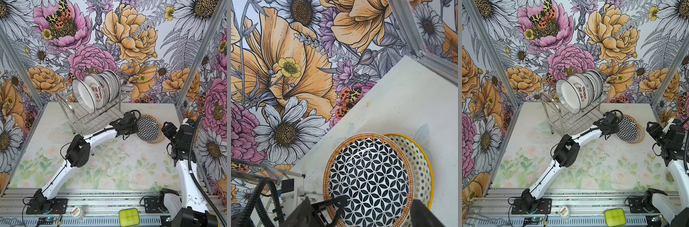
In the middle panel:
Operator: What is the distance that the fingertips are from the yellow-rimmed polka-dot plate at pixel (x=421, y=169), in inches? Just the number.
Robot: 9
